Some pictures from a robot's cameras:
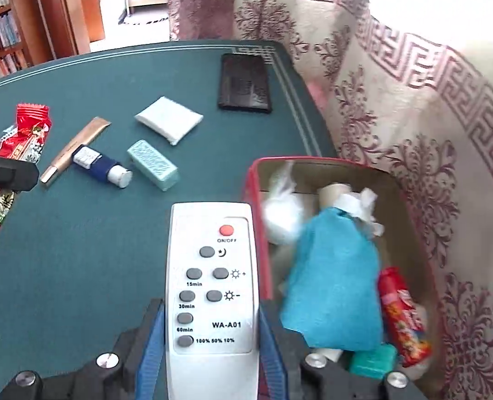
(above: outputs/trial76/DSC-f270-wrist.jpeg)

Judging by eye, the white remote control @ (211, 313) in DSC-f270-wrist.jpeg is 110 millimetres from the camera.
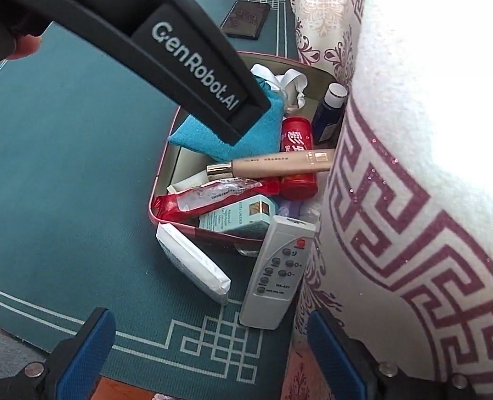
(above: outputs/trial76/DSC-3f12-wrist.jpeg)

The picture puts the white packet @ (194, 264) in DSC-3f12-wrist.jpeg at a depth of 223 millimetres.
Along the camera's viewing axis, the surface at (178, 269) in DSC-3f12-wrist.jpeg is 257 millimetres out.
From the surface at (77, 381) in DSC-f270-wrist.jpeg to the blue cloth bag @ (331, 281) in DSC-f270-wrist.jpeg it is 178 millimetres.
